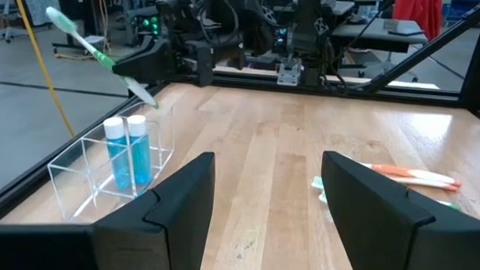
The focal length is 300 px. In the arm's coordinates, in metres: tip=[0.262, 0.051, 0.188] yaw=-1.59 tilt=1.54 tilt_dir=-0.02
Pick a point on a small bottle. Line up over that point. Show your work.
Small bottle: at (138, 121)
Where the gripper would land: below the image
Offset right in the image ≈ -0.135 m
Offset up in the image ≈ 0.237 m
Image right, in the arm's axes = (cos(yaw), sin(yaw)) = (cos(-1.59), sin(-1.59)) = (-0.019, -1.000)
Image up, in the arm's axes = (-sin(yaw), cos(yaw)) = (1.000, -0.019)
Move = offset right * image right + offset up * image up = -0.135 * (-0.019, -1.000) + 0.237 * (1.000, -0.019) = (0.240, 0.130) m
Target = tip + move = (0.262, 0.051) + (0.240, 0.130) = (0.502, 0.181) m
Length of the move = sqrt(0.240^2 + 0.130^2) = 0.273 m
Lined up before the move (within 0.02 m)? 0.273 >= 0.02, so no
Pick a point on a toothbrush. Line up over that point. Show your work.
Toothbrush: at (133, 87)
Where the gripper would land: below the image
Offset right in the image ≈ -0.147 m
Offset up in the image ≈ 0.269 m
Image right, in the arm's axes = (cos(yaw), sin(yaw)) = (cos(-1.59), sin(-1.59)) = (-0.019, -1.000)
Image up, in the arm's axes = (-sin(yaw), cos(yaw)) = (1.000, -0.019)
Move = offset right * image right + offset up * image up = -0.147 * (-0.019, -1.000) + 0.269 * (1.000, -0.019) = (0.272, 0.142) m
Target = tip + move = (0.262, 0.051) + (0.272, 0.142) = (0.534, 0.193) m
Length of the move = sqrt(0.272^2 + 0.142^2) = 0.307 m
Lined up before the move (within 0.02 m)? 0.307 >= 0.02, so no
